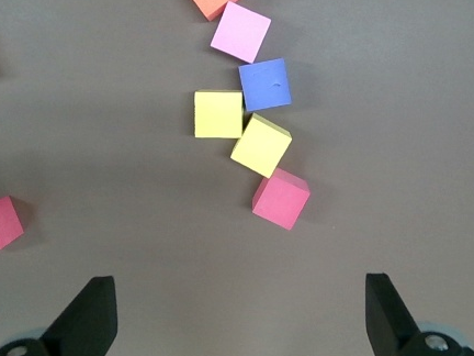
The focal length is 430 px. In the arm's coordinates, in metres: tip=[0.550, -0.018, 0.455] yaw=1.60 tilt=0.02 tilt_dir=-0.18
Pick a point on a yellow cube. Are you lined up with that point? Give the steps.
Yellow cube: at (262, 143)
Where the gripper would land: (259, 131)
Offset right in the picture: about 0.004 m
Offset up in the picture: about -0.015 m
Picture right, in the arm's axes = (cos(yaw), sin(yaw)) = (cos(1.60), sin(1.60)) = (-0.029, 1.000)
Picture up, in the arm's axes = (-sin(yaw), cos(yaw)) = (-1.000, -0.029)
Move = offset right * picture right + offset up * picture up = 0.004 * (-0.029, 1.000) + (-0.015) * (-1.000, -0.029) = (0.015, 0.004) m
Target = tip + move = (0.550, -0.018) + (0.015, 0.004) = (0.565, -0.014) m
Length of the move = sqrt(0.015^2 + 0.004^2) = 0.016 m
Lined up (within 0.02 m)? 0.016 < 0.02, so yes
